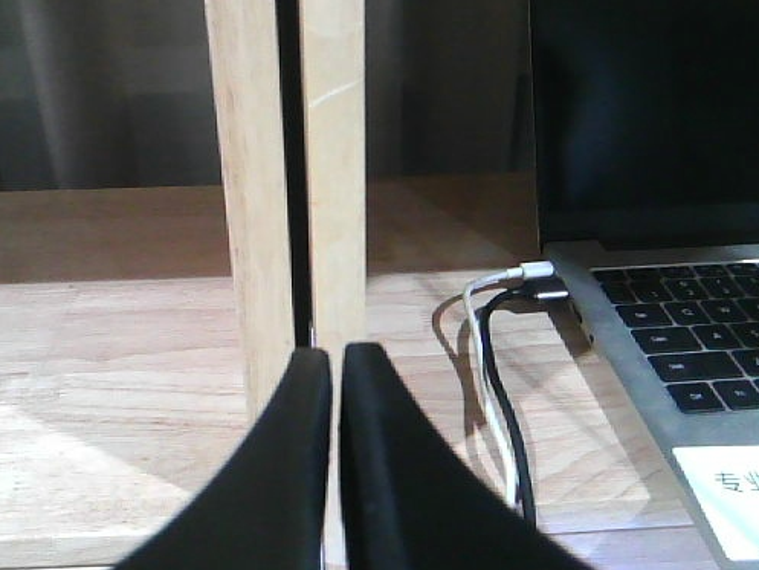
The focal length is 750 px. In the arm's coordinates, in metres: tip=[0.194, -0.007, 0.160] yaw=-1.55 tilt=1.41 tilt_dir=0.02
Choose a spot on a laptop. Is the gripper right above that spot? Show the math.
Laptop: pixel (691, 181)
Where the gripper would land: below the picture
Gap right in the picture ≈ 0.208 m
Gap up in the picture ≈ 0.299 m
Picture right, in the arm's axes = (cos(yaw), sin(yaw)) = (cos(-1.55), sin(-1.55)) = (0.021, -1.000)
Picture up, in the arm's axes = (-sin(yaw), cos(yaw)) = (1.000, 0.021)
Move = gap right · picture right + gap up · picture up = 0.208 · (0.021, -1.000) + 0.299 · (1.000, 0.021) = (0.303, -0.202) m
New position = tip + move = (0.194, -0.007) + (0.303, -0.202) = (0.497, -0.209) m
Distance to move = √(0.303² + (-0.202)²) = 0.364 m
Lined up (within 0.02 m)? 0.364 ≥ 0.02, so no
